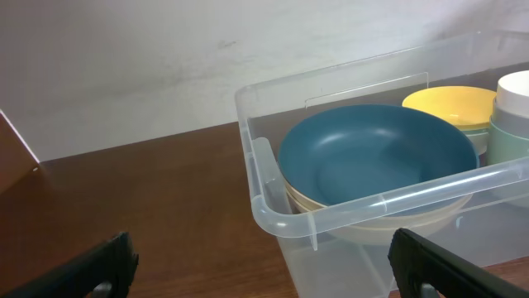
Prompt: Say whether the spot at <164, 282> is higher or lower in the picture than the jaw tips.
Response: Lower.

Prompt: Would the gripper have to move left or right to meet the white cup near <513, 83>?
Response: Right.

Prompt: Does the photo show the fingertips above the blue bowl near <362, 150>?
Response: No.

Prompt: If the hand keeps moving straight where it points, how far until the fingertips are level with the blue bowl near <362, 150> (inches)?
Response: 10.4in.

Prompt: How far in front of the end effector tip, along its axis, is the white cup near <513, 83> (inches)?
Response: 7.1in.

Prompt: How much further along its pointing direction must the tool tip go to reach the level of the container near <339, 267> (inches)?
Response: 4.4in.

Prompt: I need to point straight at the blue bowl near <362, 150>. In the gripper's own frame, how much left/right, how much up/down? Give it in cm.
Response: Right 13.5cm / down 9.3cm.

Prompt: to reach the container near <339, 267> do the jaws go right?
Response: Yes.

